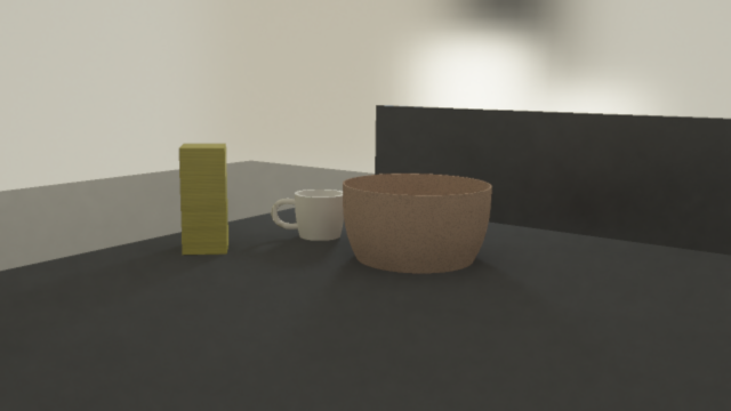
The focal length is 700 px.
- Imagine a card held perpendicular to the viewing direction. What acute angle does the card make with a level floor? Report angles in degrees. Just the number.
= 80
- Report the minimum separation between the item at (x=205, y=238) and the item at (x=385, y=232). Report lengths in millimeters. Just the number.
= 177
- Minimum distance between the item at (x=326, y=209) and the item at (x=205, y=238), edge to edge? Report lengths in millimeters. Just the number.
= 78
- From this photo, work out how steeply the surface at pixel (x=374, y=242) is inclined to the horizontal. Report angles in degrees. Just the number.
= 76
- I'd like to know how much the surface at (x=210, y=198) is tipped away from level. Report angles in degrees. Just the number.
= 90
